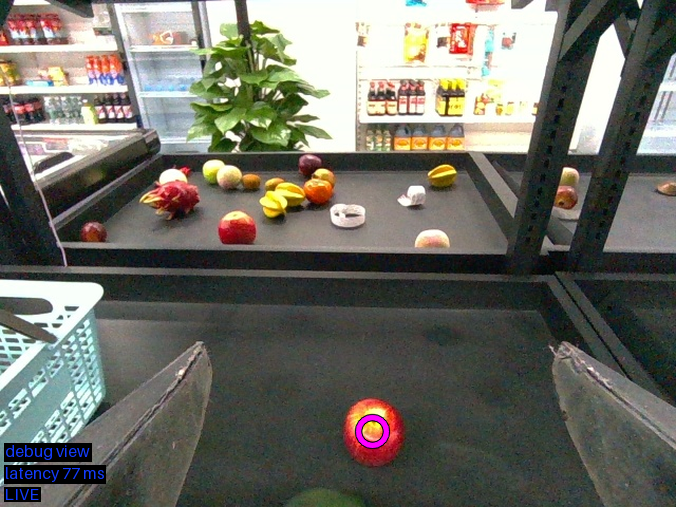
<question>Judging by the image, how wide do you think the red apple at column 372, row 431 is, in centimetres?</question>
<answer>About 7.6 centimeters.</answer>
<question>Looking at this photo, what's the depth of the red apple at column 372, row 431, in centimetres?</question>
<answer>About 53.0 centimeters.</answer>
